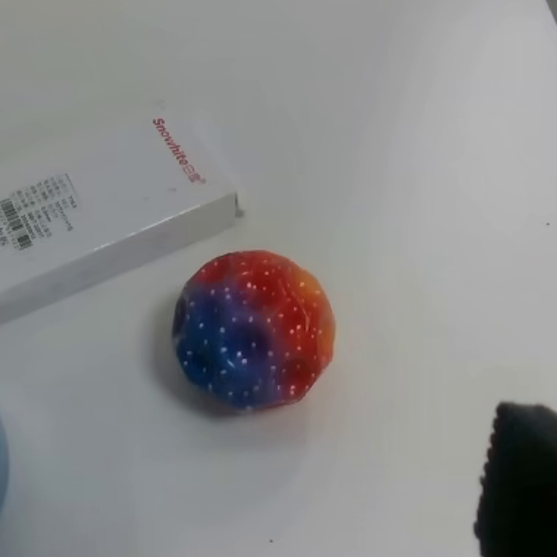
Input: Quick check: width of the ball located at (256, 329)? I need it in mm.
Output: Best guess: 67 mm.
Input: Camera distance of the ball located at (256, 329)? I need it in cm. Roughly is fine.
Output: I'd estimate 35 cm.
